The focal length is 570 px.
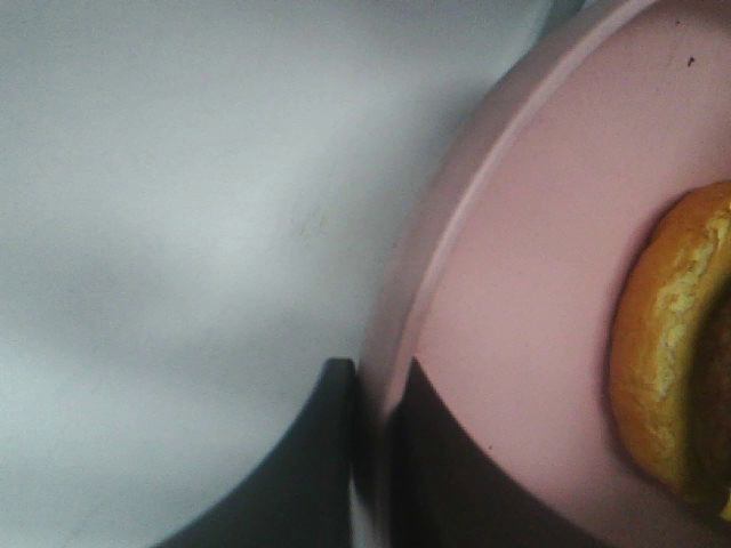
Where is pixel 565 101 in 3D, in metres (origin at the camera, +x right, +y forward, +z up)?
(0.042, 0.121, 0.032)

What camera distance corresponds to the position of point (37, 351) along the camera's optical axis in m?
0.17

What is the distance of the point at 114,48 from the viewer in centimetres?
16.7

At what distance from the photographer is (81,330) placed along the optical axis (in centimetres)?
17.9

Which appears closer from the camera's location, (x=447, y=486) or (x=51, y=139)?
(x=447, y=486)

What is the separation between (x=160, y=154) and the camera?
17.8 centimetres

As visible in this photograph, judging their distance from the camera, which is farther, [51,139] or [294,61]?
[294,61]

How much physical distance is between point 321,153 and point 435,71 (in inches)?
2.16

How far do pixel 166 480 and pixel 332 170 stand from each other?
124 millimetres

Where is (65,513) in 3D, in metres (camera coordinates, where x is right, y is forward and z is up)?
(-0.098, 0.189, -0.086)

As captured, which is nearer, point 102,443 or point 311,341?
point 102,443

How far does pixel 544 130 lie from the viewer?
0.12 metres

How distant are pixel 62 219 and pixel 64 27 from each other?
54mm

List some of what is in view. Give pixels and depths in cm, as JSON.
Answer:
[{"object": "pink plate", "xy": [514, 285], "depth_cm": 13.2}, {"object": "burger", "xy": [674, 343], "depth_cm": 14.2}]

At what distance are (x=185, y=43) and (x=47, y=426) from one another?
0.13 m

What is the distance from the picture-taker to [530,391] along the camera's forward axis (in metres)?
0.14

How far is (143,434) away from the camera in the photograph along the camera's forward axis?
19.5 centimetres

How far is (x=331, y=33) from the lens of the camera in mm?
195
